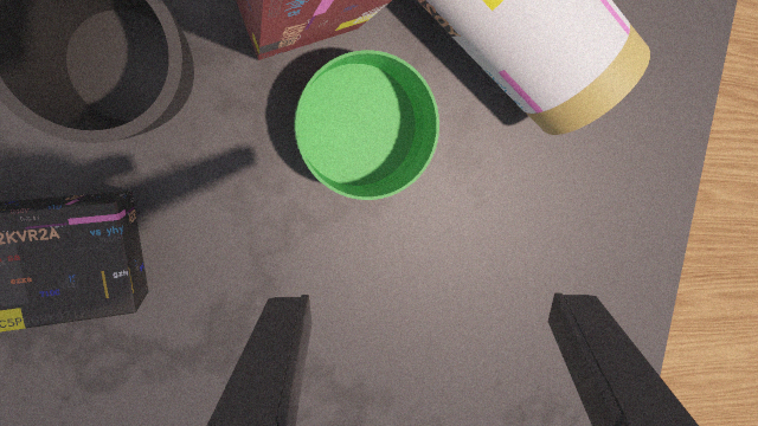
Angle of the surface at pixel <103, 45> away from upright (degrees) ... 90
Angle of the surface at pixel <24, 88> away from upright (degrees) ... 1
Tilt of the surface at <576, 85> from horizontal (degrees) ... 35
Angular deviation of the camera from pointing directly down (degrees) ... 18
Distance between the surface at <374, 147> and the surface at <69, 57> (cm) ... 12.9
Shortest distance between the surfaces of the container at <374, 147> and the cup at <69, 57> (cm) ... 4.0
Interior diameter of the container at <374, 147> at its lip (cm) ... 5.9
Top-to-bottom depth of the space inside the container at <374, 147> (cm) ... 2.5
